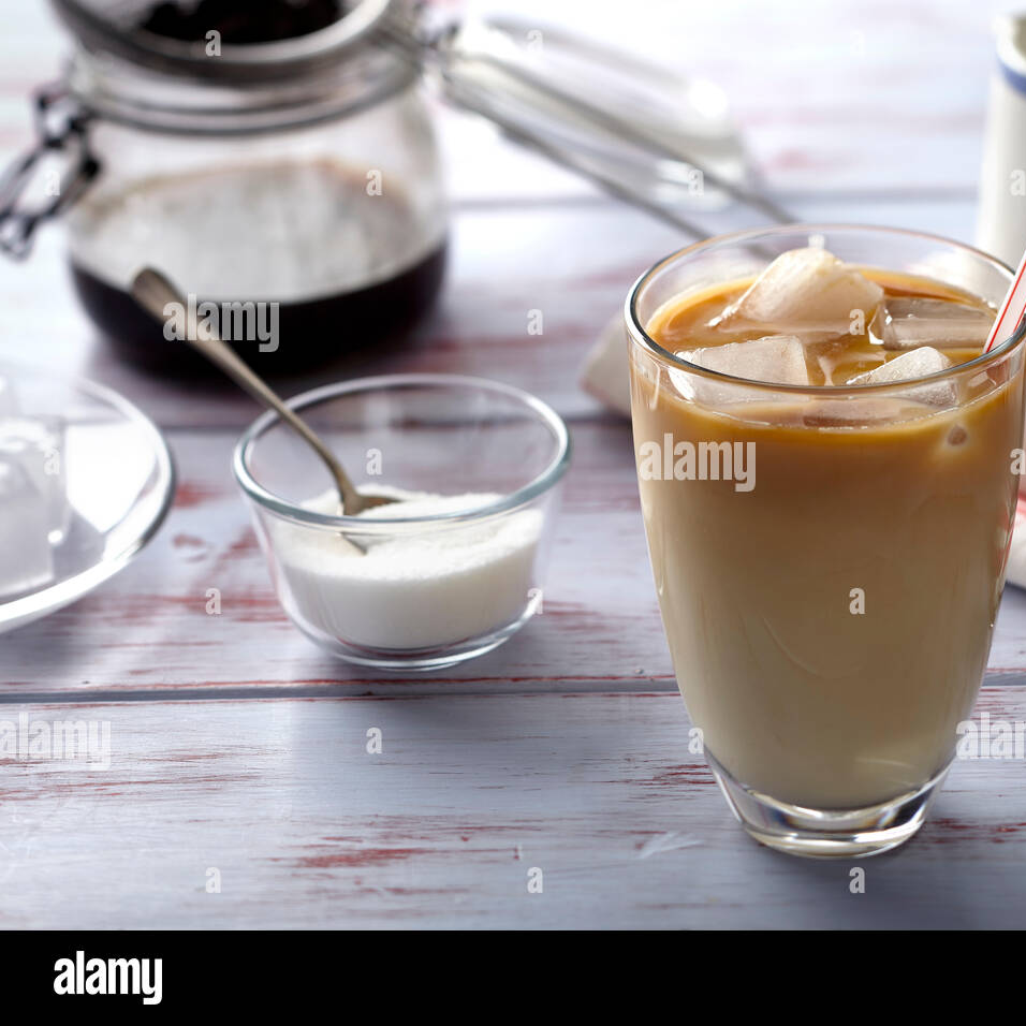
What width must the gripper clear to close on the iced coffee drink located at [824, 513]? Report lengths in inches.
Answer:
~3.1 inches
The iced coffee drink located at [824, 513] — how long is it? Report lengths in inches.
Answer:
~5.2 inches
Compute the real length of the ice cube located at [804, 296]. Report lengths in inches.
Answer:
~1.4 inches
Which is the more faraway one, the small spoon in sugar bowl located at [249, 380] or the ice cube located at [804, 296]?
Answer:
the small spoon in sugar bowl
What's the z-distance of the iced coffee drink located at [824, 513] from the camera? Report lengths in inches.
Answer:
~18.6 inches
